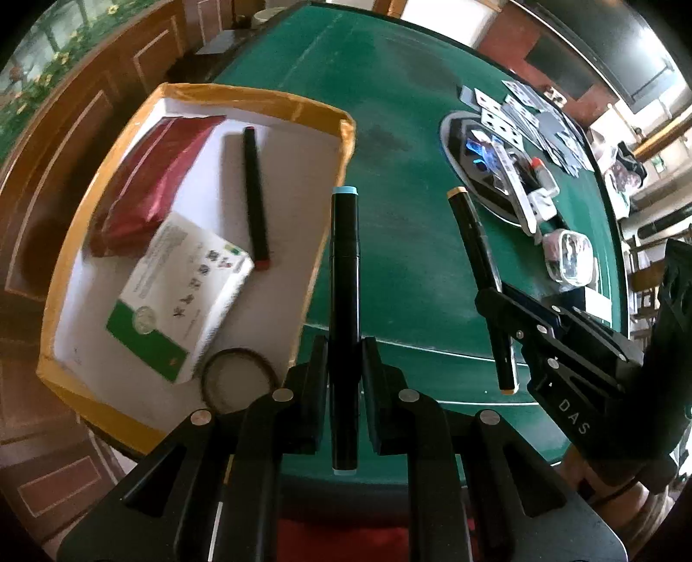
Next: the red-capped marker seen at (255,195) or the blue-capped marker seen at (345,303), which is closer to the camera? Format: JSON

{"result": "blue-capped marker"}

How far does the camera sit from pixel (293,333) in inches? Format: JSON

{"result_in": 8.1}

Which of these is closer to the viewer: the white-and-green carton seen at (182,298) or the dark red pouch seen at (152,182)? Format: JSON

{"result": "white-and-green carton"}

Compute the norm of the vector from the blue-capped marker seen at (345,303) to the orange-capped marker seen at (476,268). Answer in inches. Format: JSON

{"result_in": 4.0}

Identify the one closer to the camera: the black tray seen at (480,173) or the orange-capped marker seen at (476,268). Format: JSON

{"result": "orange-capped marker"}

